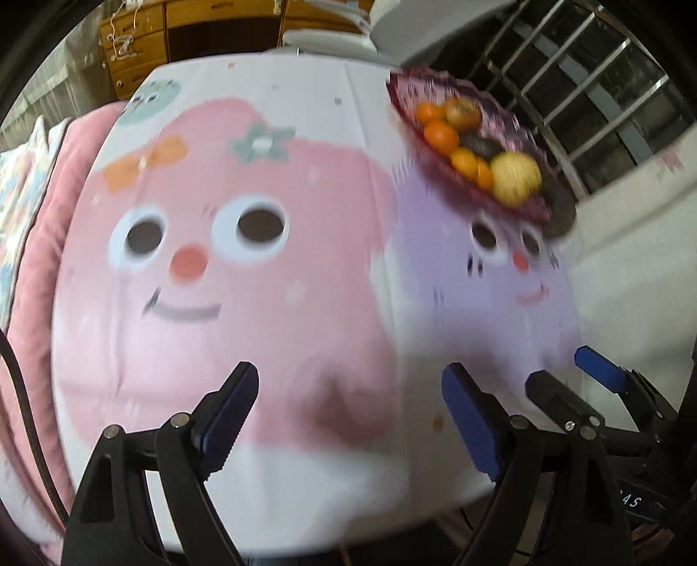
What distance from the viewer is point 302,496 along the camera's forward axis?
16.6 centimetres

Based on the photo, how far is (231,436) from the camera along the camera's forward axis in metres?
0.081

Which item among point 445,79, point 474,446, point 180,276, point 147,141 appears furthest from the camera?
point 445,79

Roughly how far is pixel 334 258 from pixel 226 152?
164mm

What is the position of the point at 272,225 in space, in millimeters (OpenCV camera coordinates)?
(-64, -60, 221)

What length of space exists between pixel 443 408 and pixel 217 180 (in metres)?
0.299

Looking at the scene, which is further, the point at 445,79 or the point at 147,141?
the point at 445,79

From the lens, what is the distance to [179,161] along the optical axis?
0.214 m

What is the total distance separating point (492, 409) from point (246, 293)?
0.600 feet

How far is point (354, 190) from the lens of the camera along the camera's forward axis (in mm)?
252

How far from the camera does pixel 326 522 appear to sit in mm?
163

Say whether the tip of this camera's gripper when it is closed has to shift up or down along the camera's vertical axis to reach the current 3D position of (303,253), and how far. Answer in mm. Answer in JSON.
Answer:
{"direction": "up", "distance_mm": 70}

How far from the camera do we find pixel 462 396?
0.090 meters

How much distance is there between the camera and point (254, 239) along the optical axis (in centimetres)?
21.3

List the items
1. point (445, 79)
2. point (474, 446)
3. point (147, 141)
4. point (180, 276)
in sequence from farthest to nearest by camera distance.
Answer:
1. point (445, 79)
2. point (147, 141)
3. point (180, 276)
4. point (474, 446)

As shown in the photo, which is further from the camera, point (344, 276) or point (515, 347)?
point (515, 347)

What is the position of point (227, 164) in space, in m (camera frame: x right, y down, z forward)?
(-0.119, -0.130, 0.226)

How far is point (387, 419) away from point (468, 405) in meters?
0.132

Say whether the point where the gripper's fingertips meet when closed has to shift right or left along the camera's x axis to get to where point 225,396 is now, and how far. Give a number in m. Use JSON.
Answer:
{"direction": "left", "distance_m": 0.044}

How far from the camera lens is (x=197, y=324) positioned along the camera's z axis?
0.184m

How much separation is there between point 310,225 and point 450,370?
174 mm

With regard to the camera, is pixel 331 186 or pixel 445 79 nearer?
pixel 331 186

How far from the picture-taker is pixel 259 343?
193 millimetres

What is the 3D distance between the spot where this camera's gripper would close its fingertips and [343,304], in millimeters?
91

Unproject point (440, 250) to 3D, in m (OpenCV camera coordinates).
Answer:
(0.095, -0.045, 0.259)

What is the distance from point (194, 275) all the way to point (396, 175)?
0.227 m

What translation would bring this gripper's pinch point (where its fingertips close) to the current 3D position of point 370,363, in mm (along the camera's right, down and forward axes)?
(19, 19, 79)
